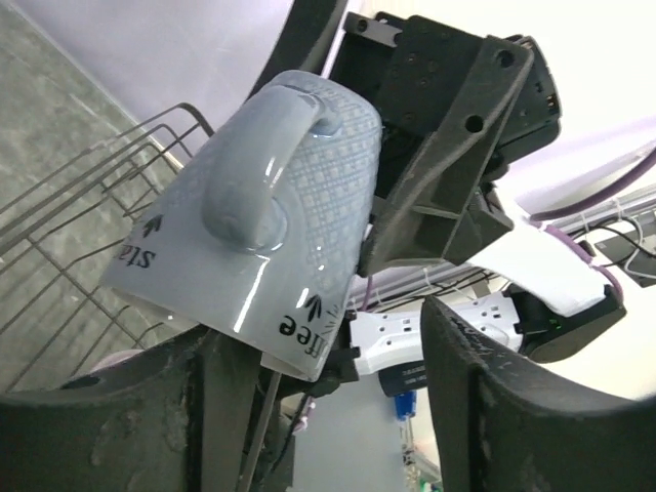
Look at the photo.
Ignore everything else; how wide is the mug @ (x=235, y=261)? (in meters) Roughly 0.054 meters
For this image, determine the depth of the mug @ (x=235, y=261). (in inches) Roughly 4.2 inches
